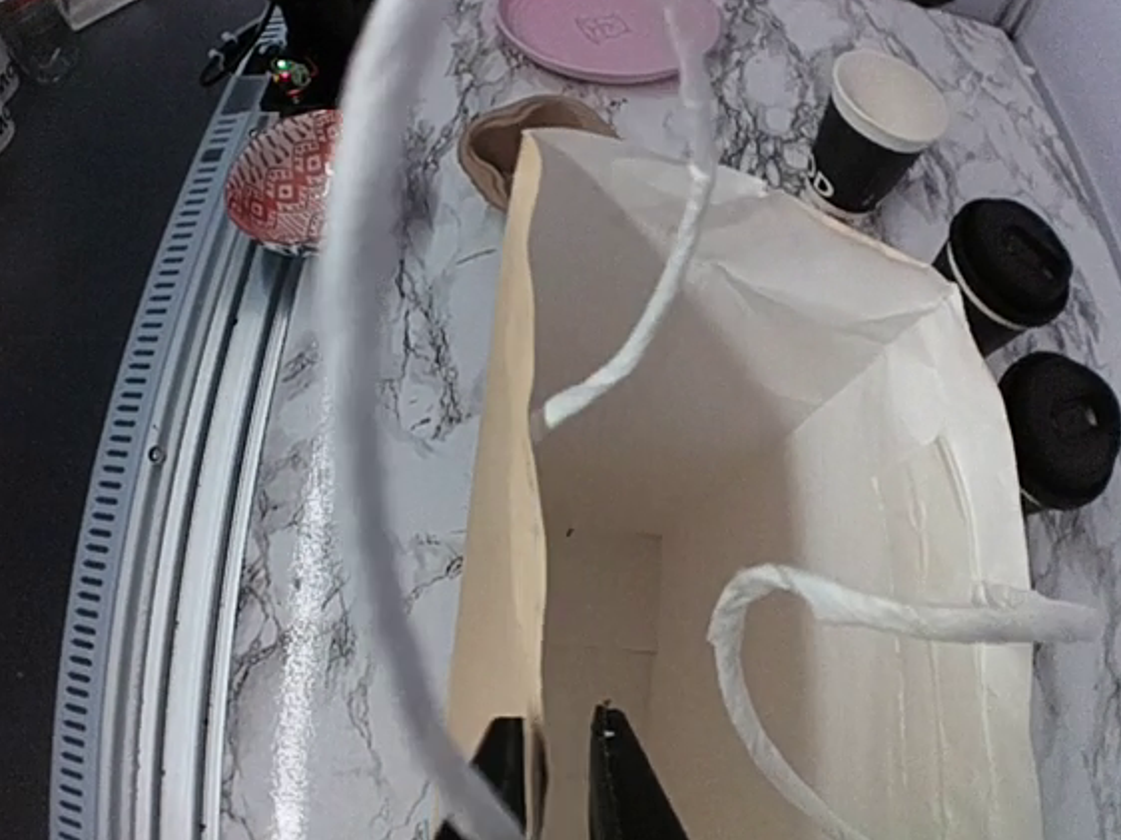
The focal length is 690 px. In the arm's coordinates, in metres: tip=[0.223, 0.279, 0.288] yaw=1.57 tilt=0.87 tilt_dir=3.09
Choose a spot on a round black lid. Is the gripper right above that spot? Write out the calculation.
Round black lid: at (1066, 412)
Going straight down, the gripper lands at: (522, 702)
Gap right in the picture ≈ 0.284 m
Gap up in the picture ≈ 0.120 m
Picture right, in the arm's axes = (cos(yaw), sin(yaw)) = (cos(1.57), sin(1.57)) = (0.001, 1.000)
Picture up, in the arm's axes = (-sin(yaw), cos(yaw)) = (-1.000, 0.001)
Move = gap right · picture right + gap up · picture up = 0.284 · (0.001, 1.000) + 0.120 · (-1.000, 0.001) = (-0.120, 0.284) m
Target = tip + move = (0.223, 0.279) + (-0.120, 0.284) = (0.103, 0.563) m
Distance to move = √((-0.120)² + 0.284²) = 0.308 m
Lined up (within 0.02 m)? 0.308 ≥ 0.02, so no
